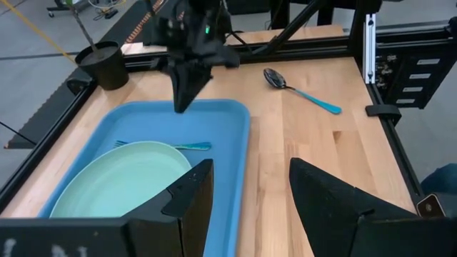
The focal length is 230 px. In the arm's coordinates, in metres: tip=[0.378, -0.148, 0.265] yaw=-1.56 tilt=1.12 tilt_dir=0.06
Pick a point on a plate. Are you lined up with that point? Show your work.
Plate: pixel (132, 172)
Going straight down, the gripper lands: below the image
Error right in the image ≈ -0.232 m
Error up in the image ≈ 0.190 m
Image right, in the arm's axes = (cos(yaw), sin(yaw)) = (cos(-1.56), sin(-1.56)) = (0.011, -1.000)
Image up, in the arm's axes = (-sin(yaw), cos(yaw)) = (1.000, 0.011)
Move = error right · image right + error up · image up = -0.232 · (0.011, -1.000) + 0.190 · (1.000, 0.011) = (0.187, 0.234) m
Target = tip + move = (0.378, -0.148) + (0.187, 0.234) = (0.565, 0.086) m
Length of the move = √(0.187² + 0.234²) = 0.300 m
Lined up (within 0.02 m)? 0.300 ≥ 0.02, so no
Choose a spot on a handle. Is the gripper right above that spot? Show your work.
Handle: pixel (333, 109)
Going straight down, the gripper lands: below the image
Error right in the image ≈ 0.176 m
Error up in the image ≈ 0.299 m
Image right, in the arm's axes = (cos(yaw), sin(yaw)) = (cos(-1.56), sin(-1.56)) = (0.011, -1.000)
Image up, in the arm's axes = (-sin(yaw), cos(yaw)) = (1.000, 0.011)
Move = error right · image right + error up · image up = 0.176 · (0.011, -1.000) + 0.299 · (1.000, 0.011) = (0.301, -0.173) m
Target = tip + move = (0.378, -0.148) + (0.301, -0.173) = (0.679, -0.321) m
Length of the move = √(0.301² + (-0.173)²) = 0.347 m
Lined up (within 0.02 m)? 0.347 ≥ 0.02, so no
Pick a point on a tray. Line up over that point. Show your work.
Tray: pixel (213, 122)
Going straight down, the gripper lands: below the image
Error right in the image ≈ -0.078 m
Error up in the image ≈ 0.303 m
Image right, in the arm's axes = (cos(yaw), sin(yaw)) = (cos(-1.56), sin(-1.56)) = (0.011, -1.000)
Image up, in the arm's axes = (-sin(yaw), cos(yaw)) = (1.000, 0.011)
Move = error right · image right + error up · image up = -0.078 · (0.011, -1.000) + 0.303 · (1.000, 0.011) = (0.302, 0.081) m
Target = tip + move = (0.378, -0.148) + (0.302, 0.081) = (0.680, -0.067) m
Length of the move = √(0.302² + 0.081²) = 0.313 m
Already lined up (within 0.02 m)? 0.313 ≥ 0.02, so no
